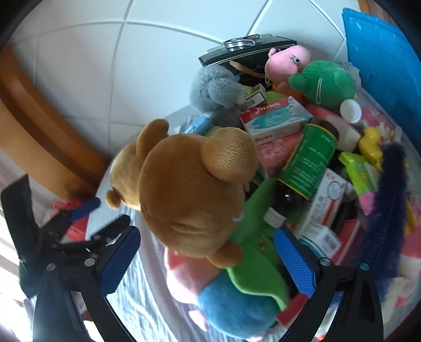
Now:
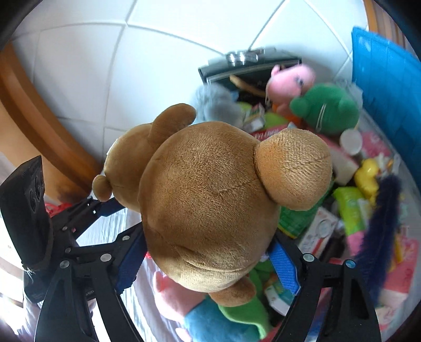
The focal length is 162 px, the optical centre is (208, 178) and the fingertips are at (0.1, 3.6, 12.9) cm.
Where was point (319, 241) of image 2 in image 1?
[331, 203]
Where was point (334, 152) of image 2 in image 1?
[335, 120]
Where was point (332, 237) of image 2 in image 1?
[344, 202]
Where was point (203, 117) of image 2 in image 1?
[207, 95]
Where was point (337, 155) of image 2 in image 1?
[340, 123]
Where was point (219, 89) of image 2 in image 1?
[221, 70]
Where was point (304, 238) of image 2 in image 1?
[315, 199]
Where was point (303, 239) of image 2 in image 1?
[315, 200]
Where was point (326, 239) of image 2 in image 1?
[338, 202]
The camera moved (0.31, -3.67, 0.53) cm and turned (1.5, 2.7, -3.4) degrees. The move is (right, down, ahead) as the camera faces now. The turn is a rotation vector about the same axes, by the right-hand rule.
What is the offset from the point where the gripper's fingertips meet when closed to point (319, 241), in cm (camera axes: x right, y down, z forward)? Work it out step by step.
Match in image 1: (331, 203)
Lens distortion: too large to triangulate
Estimated depth: about 16.7 cm
Right of the camera: about 14.9 cm
Down from the camera: about 8.4 cm
Offset = (right, down, depth) - fingertips = (14.9, 8.4, 16.7) - (0.1, 3.6, 12.9) = (14.8, 4.8, 3.8) cm
Between the fingers? no
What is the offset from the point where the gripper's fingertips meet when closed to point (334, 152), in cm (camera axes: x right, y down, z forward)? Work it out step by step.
Match in image 1: (335, 120)
Lens distortion: too large to triangulate
Estimated depth: about 20.2 cm
Right of the camera: about 20.5 cm
Down from the camera: about -4.3 cm
Offset = (right, down, depth) - fingertips = (20.5, -4.3, 20.2) - (0.1, 3.6, 12.9) = (20.4, -7.9, 7.3) cm
Between the fingers? no
